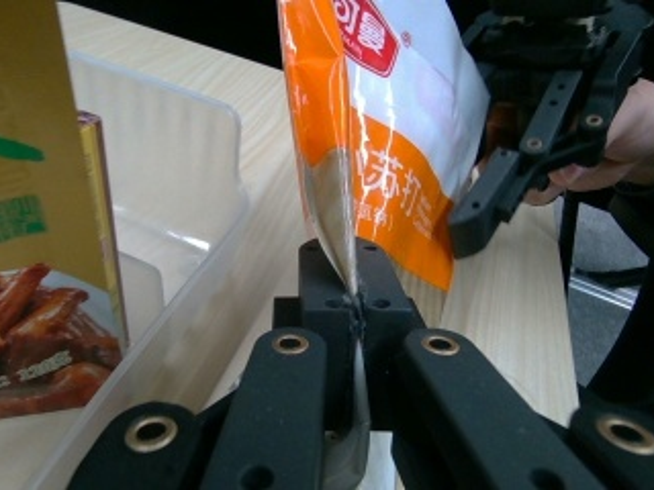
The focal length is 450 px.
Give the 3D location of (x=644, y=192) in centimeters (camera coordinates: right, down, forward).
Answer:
(21.5, -3.5, 31.3)

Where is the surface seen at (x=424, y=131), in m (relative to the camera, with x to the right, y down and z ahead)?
(0.036, -0.042, 0.168)

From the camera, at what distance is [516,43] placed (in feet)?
0.70

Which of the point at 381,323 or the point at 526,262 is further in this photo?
the point at 526,262

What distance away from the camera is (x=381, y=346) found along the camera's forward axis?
0.272 ft

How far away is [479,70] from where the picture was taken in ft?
0.73

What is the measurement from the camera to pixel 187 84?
0.41 metres

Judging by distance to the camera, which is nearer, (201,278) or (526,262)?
(201,278)

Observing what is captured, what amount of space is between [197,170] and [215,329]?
3.54 inches

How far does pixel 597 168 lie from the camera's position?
0.27 meters

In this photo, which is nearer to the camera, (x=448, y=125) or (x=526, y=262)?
(x=448, y=125)

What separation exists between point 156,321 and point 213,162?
0.343 ft

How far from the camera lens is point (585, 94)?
0.20 metres

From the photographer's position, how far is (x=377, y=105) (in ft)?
0.47

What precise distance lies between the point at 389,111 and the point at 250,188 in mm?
193

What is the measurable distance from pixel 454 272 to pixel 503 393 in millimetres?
254

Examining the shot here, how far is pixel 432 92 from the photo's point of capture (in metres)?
0.17

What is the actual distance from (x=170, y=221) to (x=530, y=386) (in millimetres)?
232

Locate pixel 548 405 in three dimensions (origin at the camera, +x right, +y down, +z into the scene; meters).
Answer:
(0.121, 0.088, 0.249)

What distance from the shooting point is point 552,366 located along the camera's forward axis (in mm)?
269

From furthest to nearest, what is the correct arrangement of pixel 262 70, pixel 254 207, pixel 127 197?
pixel 262 70 > pixel 254 207 > pixel 127 197

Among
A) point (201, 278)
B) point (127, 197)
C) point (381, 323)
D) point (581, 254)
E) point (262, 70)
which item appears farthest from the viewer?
point (581, 254)

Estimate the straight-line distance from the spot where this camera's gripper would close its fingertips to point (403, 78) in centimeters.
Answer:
8.1

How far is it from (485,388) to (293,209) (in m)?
0.27

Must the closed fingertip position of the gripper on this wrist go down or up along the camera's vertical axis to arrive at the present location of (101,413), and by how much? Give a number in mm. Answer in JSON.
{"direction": "down", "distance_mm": 57}

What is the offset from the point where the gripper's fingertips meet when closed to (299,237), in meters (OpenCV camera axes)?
(-0.021, -0.012, 0.186)

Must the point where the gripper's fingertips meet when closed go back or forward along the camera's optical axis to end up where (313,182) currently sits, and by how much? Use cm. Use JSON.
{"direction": "back", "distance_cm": 1.8}
